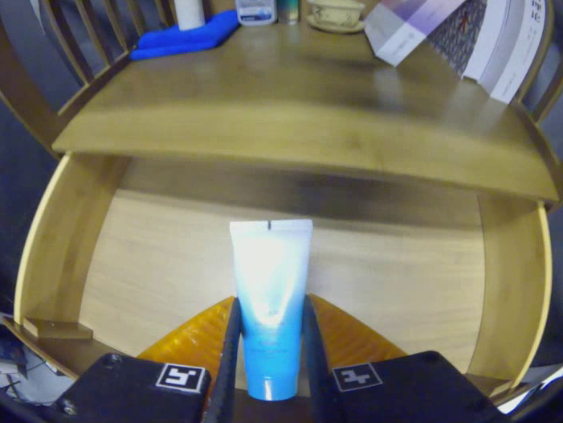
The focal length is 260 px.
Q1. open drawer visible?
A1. yes

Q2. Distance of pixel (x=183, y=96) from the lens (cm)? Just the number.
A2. 21.0

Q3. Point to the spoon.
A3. spoon not found

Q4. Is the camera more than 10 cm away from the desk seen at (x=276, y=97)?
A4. yes

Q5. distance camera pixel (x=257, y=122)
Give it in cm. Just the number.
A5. 18.5

